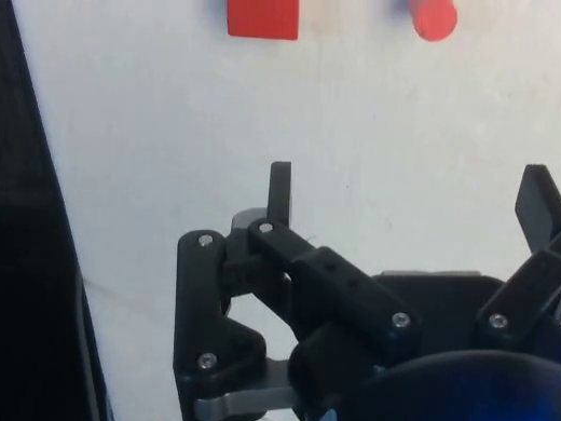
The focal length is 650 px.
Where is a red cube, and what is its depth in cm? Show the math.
Pixel: (251, 18)
Edge pixels: (228, 19), (298, 19)
Span in the image = 298 - 228 = 70 px
True span ≈ 4.8 cm
Depth = focal length * true span / span in the image = 650 * 4.8 / 70 = 44.6 cm
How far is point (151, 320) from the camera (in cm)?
71.1
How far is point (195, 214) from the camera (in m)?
0.617
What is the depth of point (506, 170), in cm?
58.7
